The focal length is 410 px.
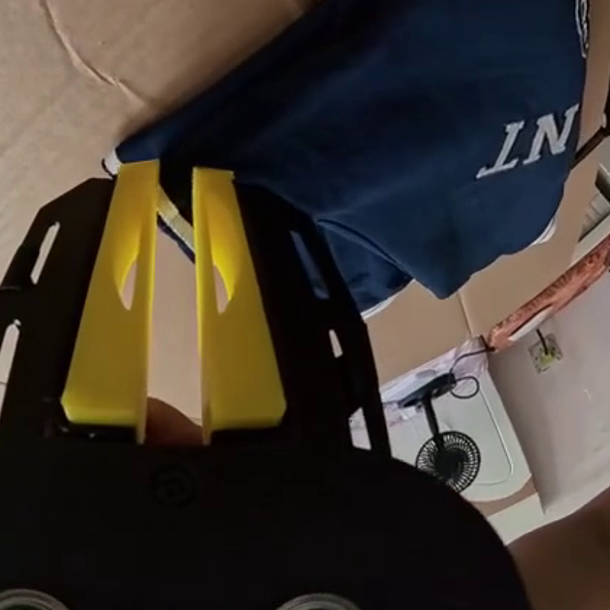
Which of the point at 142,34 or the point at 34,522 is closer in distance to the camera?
the point at 34,522

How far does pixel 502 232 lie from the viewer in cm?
33.1

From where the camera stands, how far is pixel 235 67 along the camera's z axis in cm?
16.3

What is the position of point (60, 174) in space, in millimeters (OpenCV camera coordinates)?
(-125, -63, 175)

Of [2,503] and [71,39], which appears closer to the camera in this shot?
[2,503]

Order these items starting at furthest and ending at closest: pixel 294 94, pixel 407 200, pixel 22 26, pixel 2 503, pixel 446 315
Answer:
pixel 446 315 → pixel 407 200 → pixel 294 94 → pixel 22 26 → pixel 2 503

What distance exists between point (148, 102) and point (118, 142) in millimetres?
28

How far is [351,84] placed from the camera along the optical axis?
168 millimetres

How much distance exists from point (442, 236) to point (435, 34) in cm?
15.4

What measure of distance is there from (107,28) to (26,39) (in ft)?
0.116

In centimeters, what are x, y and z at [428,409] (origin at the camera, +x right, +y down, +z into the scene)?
(40.2, 34.3, 134.2)

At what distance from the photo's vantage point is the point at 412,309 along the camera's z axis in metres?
0.573

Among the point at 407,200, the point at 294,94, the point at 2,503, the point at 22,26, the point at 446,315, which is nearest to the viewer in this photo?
the point at 2,503

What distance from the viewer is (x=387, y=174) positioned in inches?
8.26

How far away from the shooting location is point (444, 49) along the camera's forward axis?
0.165 metres

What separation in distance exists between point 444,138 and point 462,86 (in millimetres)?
29

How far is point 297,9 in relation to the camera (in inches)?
5.92

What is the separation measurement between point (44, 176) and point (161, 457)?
0.599 ft

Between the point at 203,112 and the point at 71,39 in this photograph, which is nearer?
the point at 71,39

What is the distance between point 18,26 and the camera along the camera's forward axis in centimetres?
10.3

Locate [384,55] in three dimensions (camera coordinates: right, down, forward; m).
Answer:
(0.042, -0.104, 0.160)

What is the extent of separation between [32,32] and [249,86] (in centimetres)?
10.0

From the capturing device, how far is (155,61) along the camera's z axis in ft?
0.475
